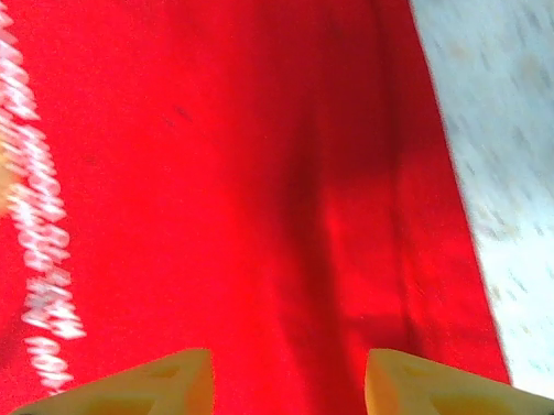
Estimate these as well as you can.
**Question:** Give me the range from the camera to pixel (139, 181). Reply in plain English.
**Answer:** The picture puts pixel (139, 181) at a depth of 6.2 in.

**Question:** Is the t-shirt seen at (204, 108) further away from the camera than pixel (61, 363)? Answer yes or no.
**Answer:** no

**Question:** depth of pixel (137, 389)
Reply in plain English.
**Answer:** The picture puts pixel (137, 389) at a depth of 2.8 in.

